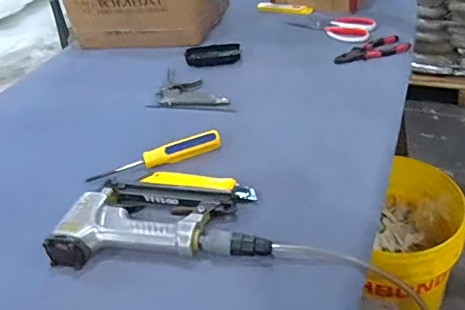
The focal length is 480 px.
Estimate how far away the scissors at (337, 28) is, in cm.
102.0
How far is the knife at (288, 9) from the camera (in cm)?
114.2
